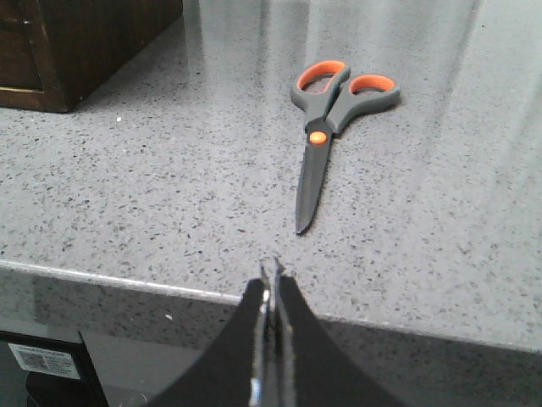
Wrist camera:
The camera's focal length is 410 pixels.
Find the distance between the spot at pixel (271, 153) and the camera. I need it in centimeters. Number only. 25.4
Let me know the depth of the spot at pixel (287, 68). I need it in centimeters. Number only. 36.5
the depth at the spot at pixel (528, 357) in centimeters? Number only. 15.5
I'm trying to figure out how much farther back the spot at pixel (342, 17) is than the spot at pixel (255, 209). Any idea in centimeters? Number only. 29.0
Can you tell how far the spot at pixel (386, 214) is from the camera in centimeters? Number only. 21.3
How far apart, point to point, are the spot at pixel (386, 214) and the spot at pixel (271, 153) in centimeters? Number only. 8.1
